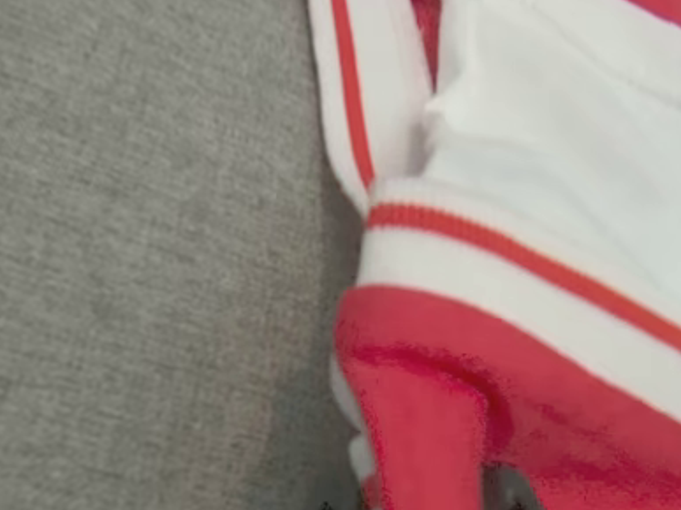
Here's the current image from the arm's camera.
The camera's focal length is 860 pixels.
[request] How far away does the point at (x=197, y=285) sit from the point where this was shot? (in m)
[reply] It's 0.138 meters away.
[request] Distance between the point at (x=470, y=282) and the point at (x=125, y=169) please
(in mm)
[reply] My estimate is 66 millimeters.
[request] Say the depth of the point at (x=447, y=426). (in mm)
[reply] 97 millimeters, roughly.
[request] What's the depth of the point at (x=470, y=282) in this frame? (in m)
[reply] The point at (x=470, y=282) sits about 0.103 meters away.
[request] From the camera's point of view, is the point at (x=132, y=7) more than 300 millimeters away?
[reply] No.
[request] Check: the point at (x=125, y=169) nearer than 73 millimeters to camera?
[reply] No.
